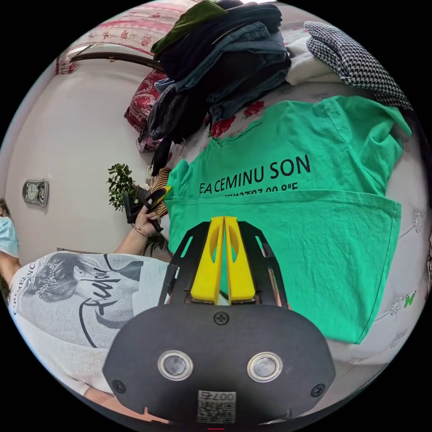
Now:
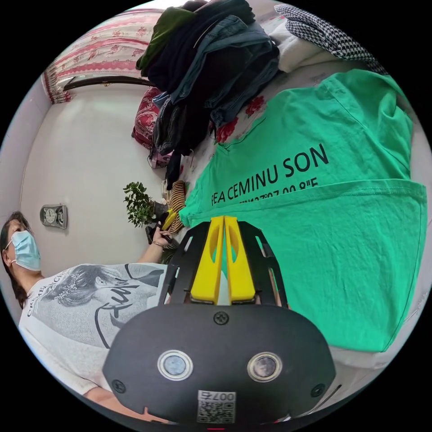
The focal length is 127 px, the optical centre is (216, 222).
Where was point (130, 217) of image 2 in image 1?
[111, 199]
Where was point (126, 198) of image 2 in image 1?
[109, 179]
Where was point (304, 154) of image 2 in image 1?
[290, 160]
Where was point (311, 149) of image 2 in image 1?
[297, 158]
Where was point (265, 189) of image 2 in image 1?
[250, 186]
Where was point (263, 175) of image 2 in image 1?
[251, 174]
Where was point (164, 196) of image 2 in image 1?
[147, 182]
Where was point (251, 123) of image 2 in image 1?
[248, 124]
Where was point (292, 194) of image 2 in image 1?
[273, 194]
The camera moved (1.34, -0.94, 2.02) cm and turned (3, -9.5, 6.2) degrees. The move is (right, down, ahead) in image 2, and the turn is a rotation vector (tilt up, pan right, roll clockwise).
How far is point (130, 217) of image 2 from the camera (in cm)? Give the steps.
In image 1: (111, 199)
Lens distortion: too large to triangulate
Depth ≈ 92.3 cm
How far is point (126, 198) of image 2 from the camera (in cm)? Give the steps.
In image 1: (109, 179)
Lens distortion: too large to triangulate
Depth ≈ 93.3 cm
